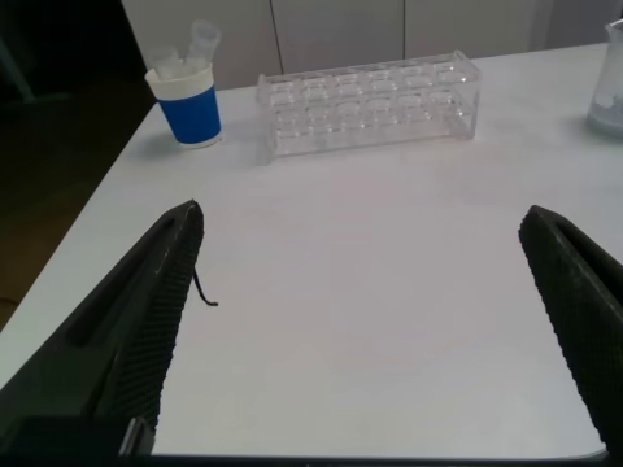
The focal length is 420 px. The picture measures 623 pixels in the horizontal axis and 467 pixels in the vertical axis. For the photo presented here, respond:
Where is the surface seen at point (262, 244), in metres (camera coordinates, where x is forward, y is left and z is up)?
(0.377, 0.043, -0.010)

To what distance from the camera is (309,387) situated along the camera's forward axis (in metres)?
0.267

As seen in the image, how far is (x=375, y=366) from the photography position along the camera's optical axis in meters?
0.272

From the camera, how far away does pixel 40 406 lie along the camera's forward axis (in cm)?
6.4

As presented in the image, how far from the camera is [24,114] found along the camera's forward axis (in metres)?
2.931

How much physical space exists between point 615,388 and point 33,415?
9.9cm

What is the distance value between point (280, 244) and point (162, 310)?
0.930 feet

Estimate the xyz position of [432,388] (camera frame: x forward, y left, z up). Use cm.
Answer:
(25.5, -7.5, -9.5)

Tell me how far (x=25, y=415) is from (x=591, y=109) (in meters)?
0.539

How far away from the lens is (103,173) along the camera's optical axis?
7.026 feet

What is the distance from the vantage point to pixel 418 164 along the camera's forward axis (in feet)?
1.446

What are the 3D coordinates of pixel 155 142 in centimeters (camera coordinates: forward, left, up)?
(56.0, 20.7, 12.1)

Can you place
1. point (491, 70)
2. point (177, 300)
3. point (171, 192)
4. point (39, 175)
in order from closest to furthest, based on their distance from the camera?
point (177, 300)
point (171, 192)
point (491, 70)
point (39, 175)

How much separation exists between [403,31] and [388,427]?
4.277 ft

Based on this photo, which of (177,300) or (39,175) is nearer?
(177,300)

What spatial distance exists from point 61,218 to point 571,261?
6.975ft

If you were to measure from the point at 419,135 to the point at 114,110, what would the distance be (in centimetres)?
275.7

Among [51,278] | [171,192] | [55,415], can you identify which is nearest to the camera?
[55,415]

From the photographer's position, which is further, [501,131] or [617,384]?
[501,131]

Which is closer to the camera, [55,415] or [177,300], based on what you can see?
[55,415]

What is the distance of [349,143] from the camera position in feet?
1.576

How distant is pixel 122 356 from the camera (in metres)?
0.073

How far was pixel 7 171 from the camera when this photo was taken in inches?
90.60
